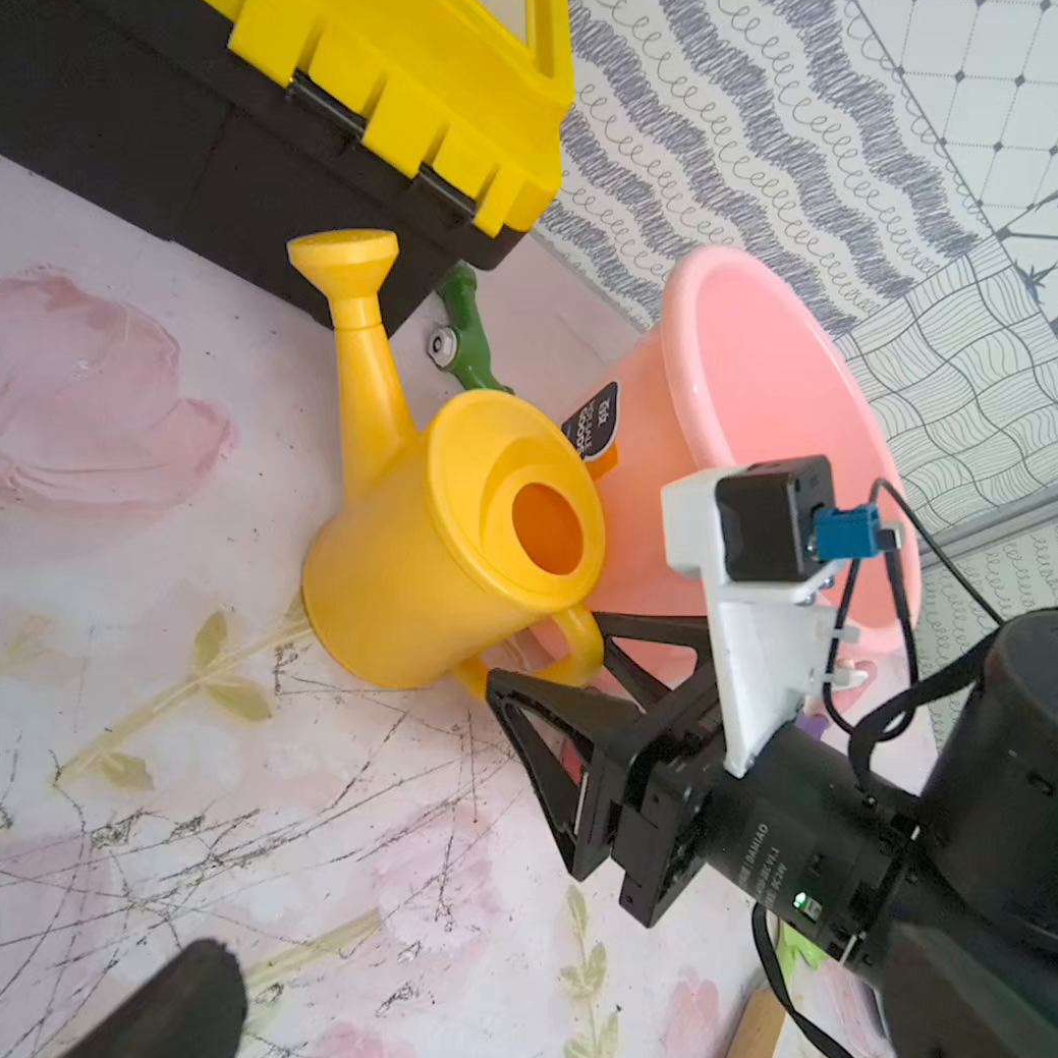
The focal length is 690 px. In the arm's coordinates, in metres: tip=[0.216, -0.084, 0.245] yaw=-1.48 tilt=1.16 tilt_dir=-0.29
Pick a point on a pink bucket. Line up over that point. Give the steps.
Pink bucket: at (735, 383)
Going straight down, the gripper lands at: (147, 1010)
Error right in the image ≈ 0.217 m
Error up in the image ≈ 0.329 m
Image right, in the arm's axes = (cos(yaw), sin(yaw)) = (cos(-1.48), sin(-1.48)) = (0.091, -0.996)
Image up, in the arm's axes = (-sin(yaw), cos(yaw)) = (0.996, 0.091)
Move = error right * image right + error up * image up = 0.217 * (0.091, -0.996) + 0.329 * (0.996, 0.091) = (0.347, -0.186) m
New position = tip + move = (0.216, -0.084) + (0.347, -0.186) = (0.563, -0.270) m
Length of the move = sqrt(0.347^2 + (-0.186)^2) = 0.394 m
Lined up to begin with (within 0.02 m)? 0.394 >= 0.02, so no
